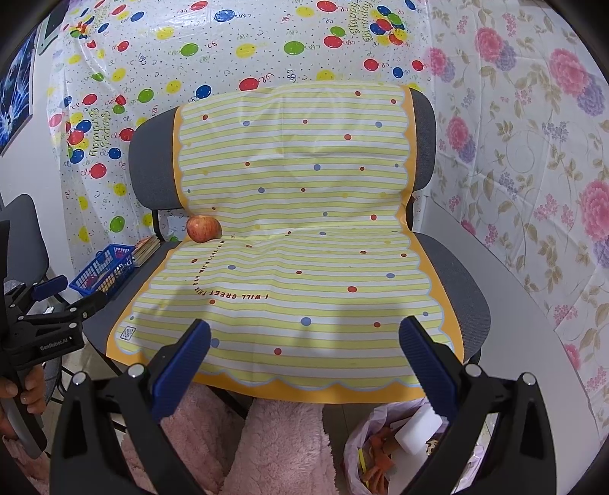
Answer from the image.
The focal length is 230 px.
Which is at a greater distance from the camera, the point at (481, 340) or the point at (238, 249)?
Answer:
point at (238, 249)
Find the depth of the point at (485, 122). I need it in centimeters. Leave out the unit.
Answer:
40.3
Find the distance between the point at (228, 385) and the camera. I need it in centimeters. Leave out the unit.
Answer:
27.1
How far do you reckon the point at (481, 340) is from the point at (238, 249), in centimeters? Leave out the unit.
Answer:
49.1
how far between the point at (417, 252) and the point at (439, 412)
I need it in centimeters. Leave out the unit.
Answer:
42.4
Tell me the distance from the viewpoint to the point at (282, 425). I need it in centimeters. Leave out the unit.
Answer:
27.3
